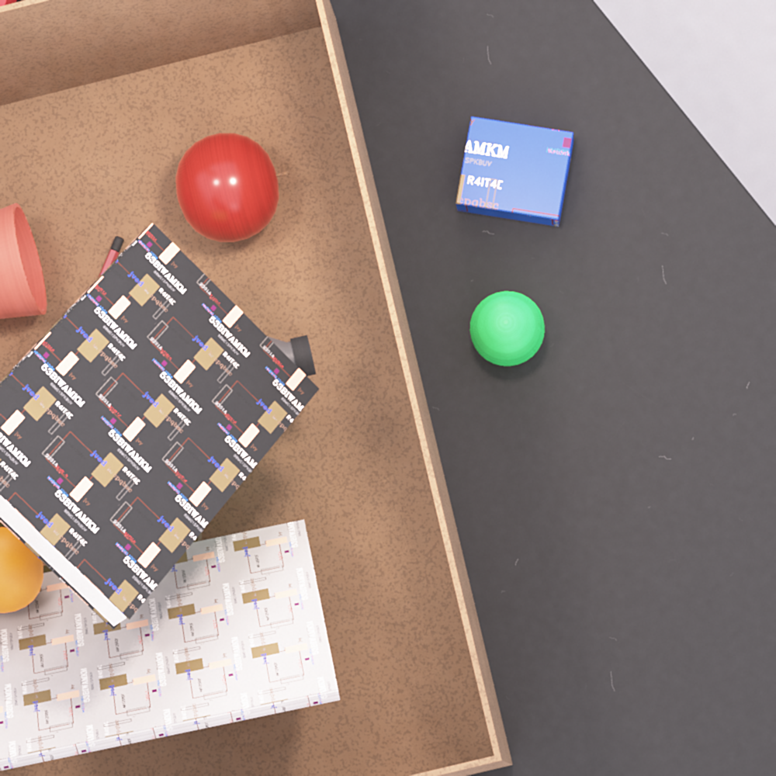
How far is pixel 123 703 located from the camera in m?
1.86

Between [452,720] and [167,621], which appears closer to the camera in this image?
[167,621]

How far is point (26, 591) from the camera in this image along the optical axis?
75.17 inches

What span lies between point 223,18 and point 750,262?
1.459 feet

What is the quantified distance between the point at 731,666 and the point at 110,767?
0.48 metres

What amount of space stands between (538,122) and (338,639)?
0.43 metres

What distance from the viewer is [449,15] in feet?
7.00

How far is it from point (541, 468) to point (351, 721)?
241 mm

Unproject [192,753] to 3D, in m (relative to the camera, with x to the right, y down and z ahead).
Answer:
(-0.149, 0.278, 2.058)

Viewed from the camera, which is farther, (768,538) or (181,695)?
(768,538)

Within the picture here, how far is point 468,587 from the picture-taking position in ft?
6.59

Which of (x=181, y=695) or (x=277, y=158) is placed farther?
(x=277, y=158)

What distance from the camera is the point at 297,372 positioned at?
1.95 metres

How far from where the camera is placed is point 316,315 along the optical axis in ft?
6.90

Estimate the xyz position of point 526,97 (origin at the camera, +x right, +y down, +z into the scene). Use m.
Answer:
(0.108, -0.227, 2.118)

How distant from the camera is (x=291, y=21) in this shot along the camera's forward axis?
6.912ft

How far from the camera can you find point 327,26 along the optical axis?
6.270ft
